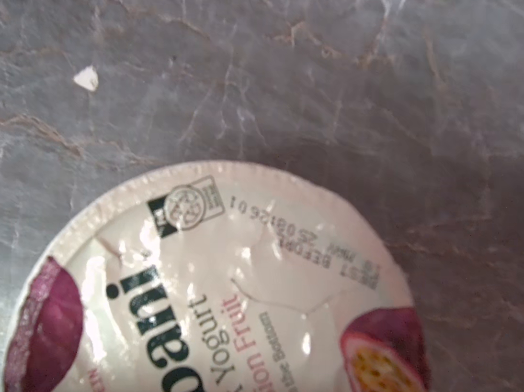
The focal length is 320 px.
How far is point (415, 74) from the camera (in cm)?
13.1
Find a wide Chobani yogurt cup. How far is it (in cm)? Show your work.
Position in the image: (214, 334)
Endpoints: (6, 348), (425, 348)
Size in the image = 425 - 6 = 419 px
Physical size ~ 9.1 cm
Distance from the camera = focal length * physical size / size in the image = 320 * 9.1 / 419 = 6.9 cm
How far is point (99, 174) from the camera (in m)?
0.125
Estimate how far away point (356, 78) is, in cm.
13.0
